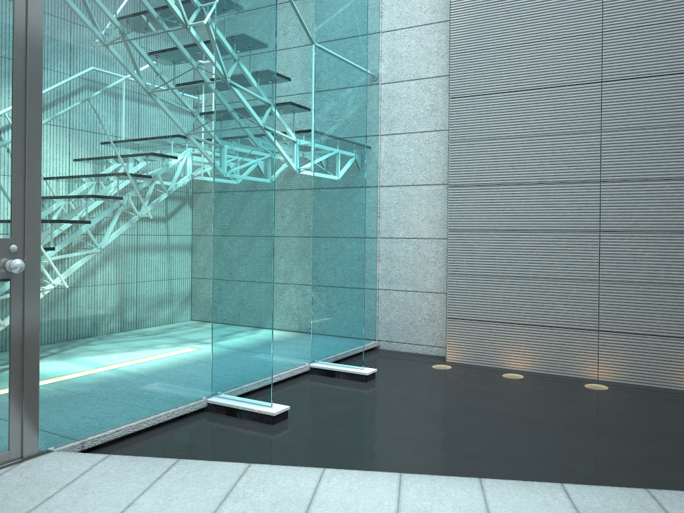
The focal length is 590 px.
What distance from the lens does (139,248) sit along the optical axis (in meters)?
2.61

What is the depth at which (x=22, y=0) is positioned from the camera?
2.13 meters

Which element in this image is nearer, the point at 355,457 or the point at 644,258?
the point at 355,457

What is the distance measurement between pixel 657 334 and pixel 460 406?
1366 mm

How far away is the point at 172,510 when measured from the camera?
177 centimetres

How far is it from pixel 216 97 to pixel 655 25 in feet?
8.63

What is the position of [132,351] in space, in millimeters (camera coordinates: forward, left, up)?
(2581, 913, -501)

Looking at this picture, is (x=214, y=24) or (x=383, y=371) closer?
(x=214, y=24)

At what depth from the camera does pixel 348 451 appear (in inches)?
95.6

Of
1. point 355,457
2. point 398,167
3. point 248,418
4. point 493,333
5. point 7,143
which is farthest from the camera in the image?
point 398,167

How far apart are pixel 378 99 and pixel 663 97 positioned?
1.99 metres

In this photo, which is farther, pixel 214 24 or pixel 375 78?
pixel 375 78

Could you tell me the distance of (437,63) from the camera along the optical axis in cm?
442

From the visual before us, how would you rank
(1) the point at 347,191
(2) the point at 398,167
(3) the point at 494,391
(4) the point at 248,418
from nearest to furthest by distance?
(4) the point at 248,418 → (3) the point at 494,391 → (1) the point at 347,191 → (2) the point at 398,167

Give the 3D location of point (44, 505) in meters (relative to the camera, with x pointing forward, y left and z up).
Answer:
(1.79, 0.90, -0.82)

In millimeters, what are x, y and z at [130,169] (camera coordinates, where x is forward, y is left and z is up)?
(2561, 914, 285)

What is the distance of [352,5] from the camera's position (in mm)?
3695

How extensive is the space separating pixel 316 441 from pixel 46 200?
1.46 metres

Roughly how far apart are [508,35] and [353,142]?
4.36 ft

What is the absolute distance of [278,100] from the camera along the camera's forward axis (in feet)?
11.4

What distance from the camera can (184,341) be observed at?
2851 millimetres

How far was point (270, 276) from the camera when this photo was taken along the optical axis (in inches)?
112

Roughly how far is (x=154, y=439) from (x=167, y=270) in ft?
2.44
